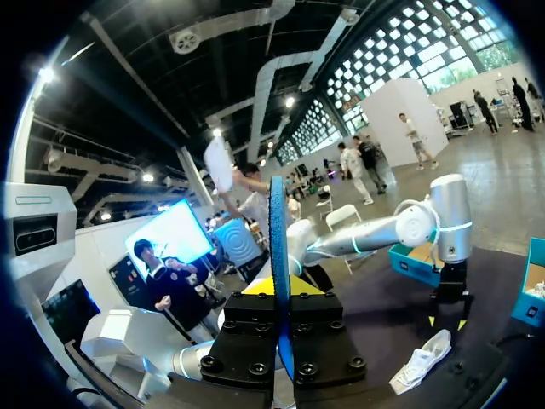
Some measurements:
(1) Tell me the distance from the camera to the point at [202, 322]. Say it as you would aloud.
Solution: Four feet
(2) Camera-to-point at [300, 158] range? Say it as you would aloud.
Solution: Twenty-four feet
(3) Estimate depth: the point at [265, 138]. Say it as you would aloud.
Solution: Twenty-four feet
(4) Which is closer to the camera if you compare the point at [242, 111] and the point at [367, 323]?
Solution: The point at [367, 323]
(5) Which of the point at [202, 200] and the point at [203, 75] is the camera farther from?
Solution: The point at [202, 200]
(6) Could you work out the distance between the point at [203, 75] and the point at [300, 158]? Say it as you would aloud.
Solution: Sixteen feet
